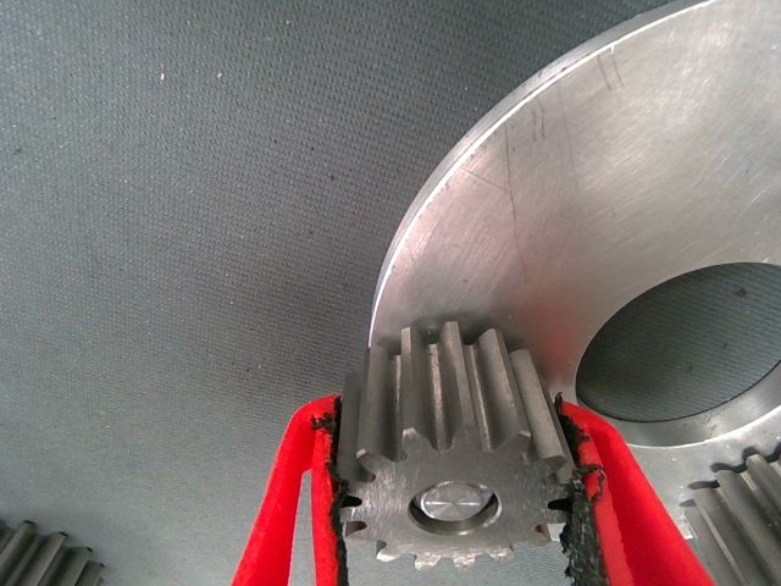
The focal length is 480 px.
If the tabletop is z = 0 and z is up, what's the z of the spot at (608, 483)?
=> 4 centimeters
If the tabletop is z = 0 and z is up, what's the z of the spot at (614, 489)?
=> 4 centimeters
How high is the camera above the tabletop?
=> 8 centimeters
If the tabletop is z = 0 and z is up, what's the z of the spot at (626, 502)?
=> 4 centimeters
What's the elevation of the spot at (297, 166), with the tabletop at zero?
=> 0 centimeters
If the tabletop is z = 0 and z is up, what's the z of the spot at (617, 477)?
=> 4 centimeters
